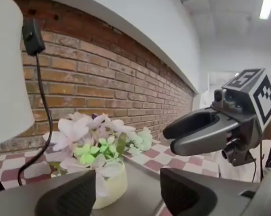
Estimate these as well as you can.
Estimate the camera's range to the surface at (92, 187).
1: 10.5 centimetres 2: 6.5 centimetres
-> 2
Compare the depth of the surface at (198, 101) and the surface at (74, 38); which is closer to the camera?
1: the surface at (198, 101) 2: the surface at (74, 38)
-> 2
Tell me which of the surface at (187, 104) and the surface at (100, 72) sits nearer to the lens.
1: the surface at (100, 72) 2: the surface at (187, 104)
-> 1
